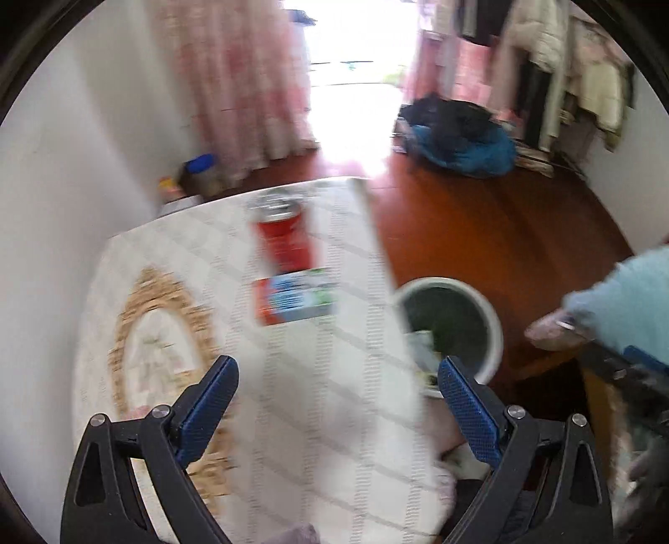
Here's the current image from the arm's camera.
Operator: Depth reading at the quilted white tablecloth seen at [335, 418], in mm? A rough figure will do. Use a full sentence.
Robot: The depth at the quilted white tablecloth seen at [335, 418] is 247 millimetres.
Operator: Need depth of the blurred red can seen at [283, 241] from the camera. I need it in mm. A rough figure will do. Use a full sentence.
Robot: From the lens, the blurred red can seen at [283, 241] is about 260 millimetres away.
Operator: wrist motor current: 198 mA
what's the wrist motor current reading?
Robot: 198 mA
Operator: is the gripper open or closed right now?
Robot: open, jaws wide apart
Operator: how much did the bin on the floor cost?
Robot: can't tell from a photo
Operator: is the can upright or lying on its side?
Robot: The can is standing upright.
Operator: How far apart are the blurred red can seen at [283, 241] and the point at [246, 185] in real space, point to point, in mm? A rough figure will do. Use a full sentence.
Robot: A string stretched from the blurred red can seen at [283, 241] to the point at [246, 185] would measure 1055 millimetres.
